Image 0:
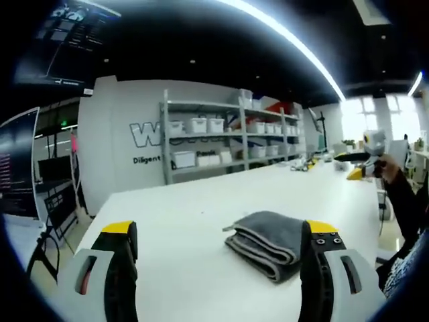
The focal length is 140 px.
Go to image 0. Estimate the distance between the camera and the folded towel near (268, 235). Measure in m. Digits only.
0.27

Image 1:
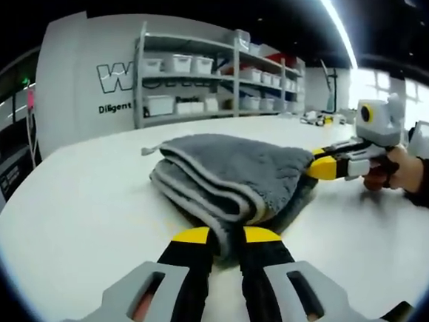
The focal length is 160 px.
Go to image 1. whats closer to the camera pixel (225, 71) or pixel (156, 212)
pixel (156, 212)

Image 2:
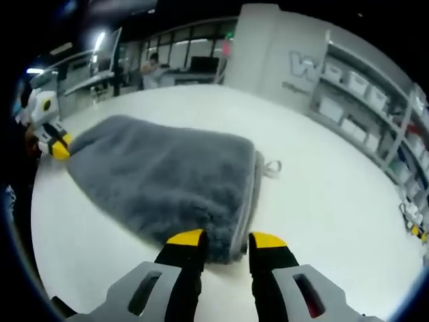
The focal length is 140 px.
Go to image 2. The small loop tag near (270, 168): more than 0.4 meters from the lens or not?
no

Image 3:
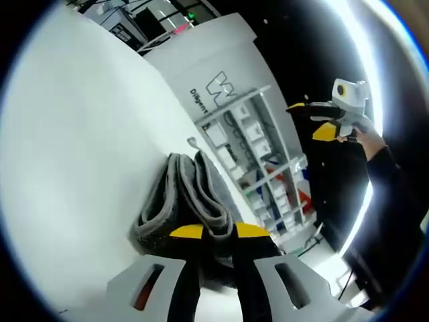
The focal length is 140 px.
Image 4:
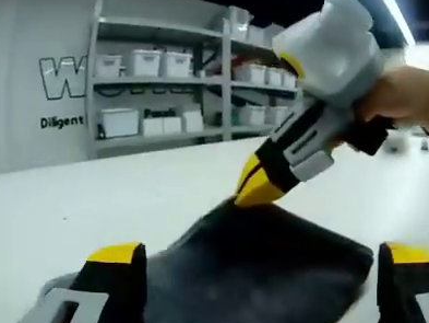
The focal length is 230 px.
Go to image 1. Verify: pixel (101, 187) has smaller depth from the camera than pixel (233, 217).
no

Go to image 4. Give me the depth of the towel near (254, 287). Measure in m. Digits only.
0.19

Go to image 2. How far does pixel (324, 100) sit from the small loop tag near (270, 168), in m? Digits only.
2.04

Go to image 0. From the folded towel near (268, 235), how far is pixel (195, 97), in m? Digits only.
3.29

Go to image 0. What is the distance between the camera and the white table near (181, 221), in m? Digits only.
0.47

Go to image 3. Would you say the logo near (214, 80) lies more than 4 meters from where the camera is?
no

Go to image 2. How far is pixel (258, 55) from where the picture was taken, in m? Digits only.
1.87

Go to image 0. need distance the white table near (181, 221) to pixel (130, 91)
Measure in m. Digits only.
3.01

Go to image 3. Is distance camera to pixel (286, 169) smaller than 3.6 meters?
yes

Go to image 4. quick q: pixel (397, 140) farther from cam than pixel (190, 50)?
no

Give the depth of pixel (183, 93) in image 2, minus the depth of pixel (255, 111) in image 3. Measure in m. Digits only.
-2.12

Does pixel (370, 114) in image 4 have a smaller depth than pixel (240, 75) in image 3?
yes

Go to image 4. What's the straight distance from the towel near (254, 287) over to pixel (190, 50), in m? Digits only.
2.96

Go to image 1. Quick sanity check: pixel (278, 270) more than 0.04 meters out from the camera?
yes

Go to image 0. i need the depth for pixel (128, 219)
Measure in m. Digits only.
0.46

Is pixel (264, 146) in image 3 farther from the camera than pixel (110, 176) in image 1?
yes

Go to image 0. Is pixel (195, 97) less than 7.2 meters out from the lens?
yes

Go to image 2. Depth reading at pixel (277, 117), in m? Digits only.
0.54

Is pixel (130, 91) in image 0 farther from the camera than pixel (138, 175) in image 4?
yes

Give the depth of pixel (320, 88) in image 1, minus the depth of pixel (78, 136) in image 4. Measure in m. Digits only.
2.21

